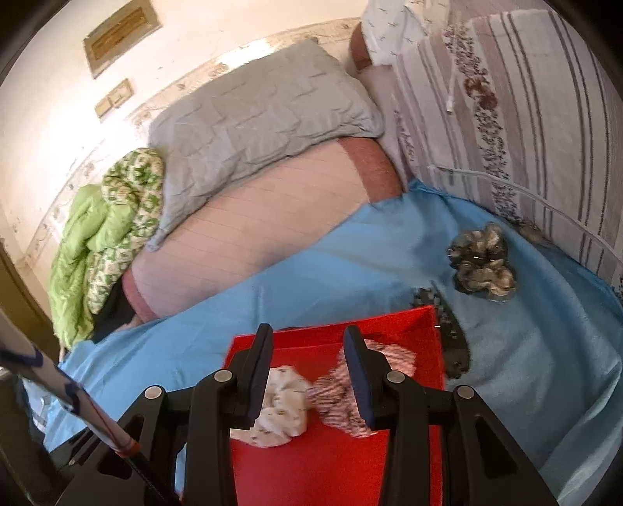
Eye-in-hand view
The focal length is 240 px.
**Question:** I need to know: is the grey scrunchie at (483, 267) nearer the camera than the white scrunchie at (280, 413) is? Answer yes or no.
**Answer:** no

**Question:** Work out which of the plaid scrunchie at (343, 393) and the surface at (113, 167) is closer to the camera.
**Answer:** plaid scrunchie at (343, 393)

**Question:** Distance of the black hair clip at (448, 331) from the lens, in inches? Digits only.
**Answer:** 7.9

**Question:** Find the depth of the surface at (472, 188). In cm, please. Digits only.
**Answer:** 33.0

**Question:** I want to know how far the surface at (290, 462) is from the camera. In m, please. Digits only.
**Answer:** 0.167

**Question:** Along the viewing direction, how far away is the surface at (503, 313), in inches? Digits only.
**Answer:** 7.8

